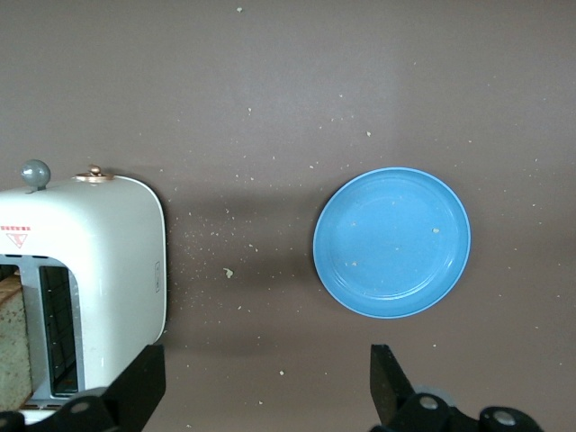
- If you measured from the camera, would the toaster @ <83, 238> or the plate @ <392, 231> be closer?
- the toaster
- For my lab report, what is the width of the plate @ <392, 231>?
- 20.0 cm
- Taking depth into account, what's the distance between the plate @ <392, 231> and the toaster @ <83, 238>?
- 34.7 cm
